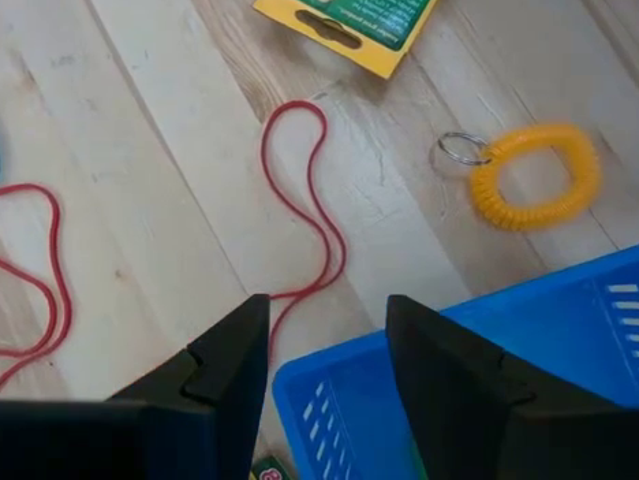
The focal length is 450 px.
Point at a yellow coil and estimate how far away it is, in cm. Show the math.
Position in the image: (512, 218)
Edge pixels: (471, 192), (598, 163)
Span in the image = √((598 − 471)² + (192 − 163)²) = 130 px
True span ≈ 5.6 cm
Distance from the camera = focal length × true span / span in the image = 450 × 5.6 / 130 = 19.4 cm
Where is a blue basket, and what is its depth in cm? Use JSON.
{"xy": [616, 322], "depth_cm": 18.8}
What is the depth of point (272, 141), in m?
0.209
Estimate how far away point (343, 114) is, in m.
0.208
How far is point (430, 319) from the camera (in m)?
0.089
